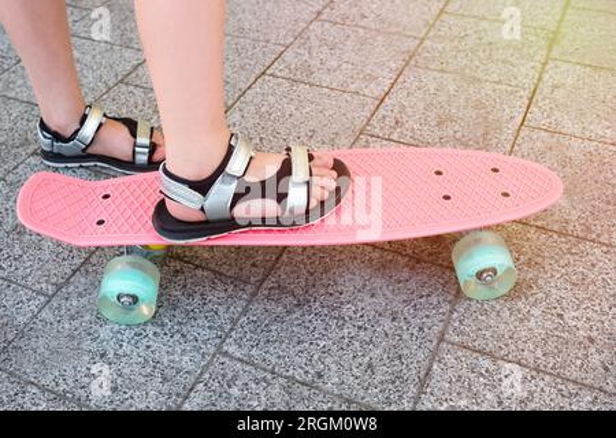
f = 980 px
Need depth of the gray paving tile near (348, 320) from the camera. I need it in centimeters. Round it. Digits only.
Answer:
98
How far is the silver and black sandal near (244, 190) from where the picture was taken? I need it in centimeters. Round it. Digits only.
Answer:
96
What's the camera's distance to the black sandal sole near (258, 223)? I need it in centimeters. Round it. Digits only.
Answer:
97
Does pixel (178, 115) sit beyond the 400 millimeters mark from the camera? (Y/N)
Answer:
Y
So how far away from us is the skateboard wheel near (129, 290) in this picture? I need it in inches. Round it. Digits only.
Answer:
37
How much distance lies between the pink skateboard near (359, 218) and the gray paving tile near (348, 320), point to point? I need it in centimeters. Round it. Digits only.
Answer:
10
